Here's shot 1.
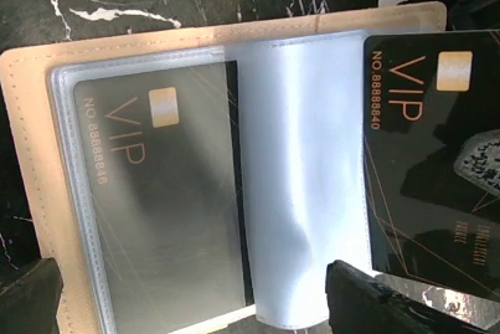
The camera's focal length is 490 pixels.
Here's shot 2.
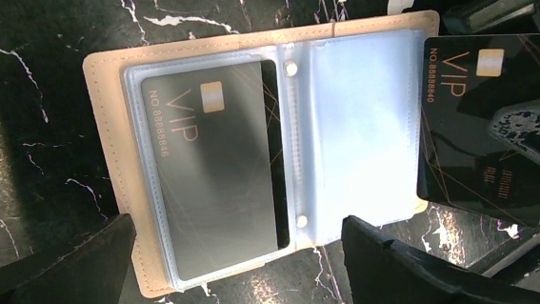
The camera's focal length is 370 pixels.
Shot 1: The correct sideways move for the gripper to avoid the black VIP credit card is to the left.
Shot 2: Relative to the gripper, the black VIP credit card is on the right.
